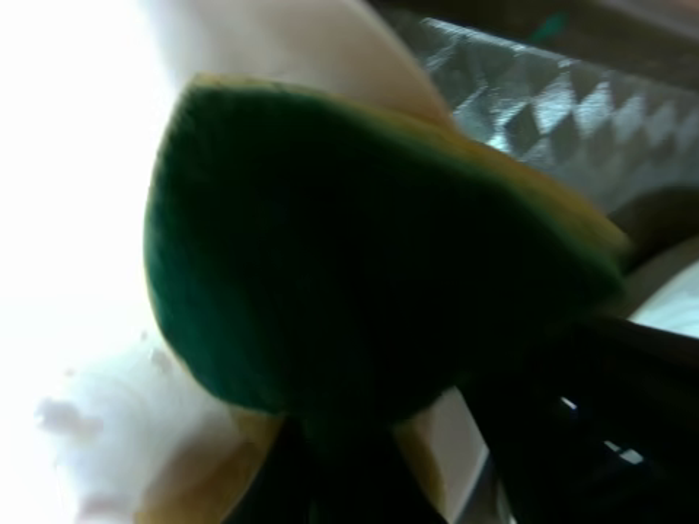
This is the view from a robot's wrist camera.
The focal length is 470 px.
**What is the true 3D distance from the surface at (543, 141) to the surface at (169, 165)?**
Around 0.101 meters

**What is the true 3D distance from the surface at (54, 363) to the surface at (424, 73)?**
Around 0.097 meters

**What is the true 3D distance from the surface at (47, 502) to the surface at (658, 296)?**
Around 0.174 meters

